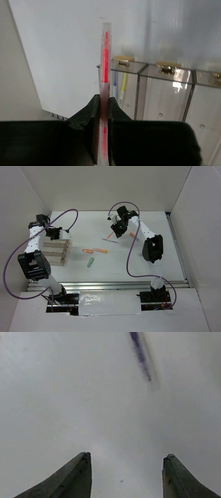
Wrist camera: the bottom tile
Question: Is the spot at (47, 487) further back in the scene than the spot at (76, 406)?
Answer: no

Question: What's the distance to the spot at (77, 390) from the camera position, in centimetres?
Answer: 25.1

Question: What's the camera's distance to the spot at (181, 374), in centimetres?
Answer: 23.4

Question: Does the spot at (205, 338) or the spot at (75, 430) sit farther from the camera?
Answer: spot at (75, 430)

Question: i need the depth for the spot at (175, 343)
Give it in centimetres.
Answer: 22.6

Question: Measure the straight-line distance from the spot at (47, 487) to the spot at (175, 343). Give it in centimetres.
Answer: 15.5

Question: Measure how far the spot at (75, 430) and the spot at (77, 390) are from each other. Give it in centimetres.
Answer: 3.3

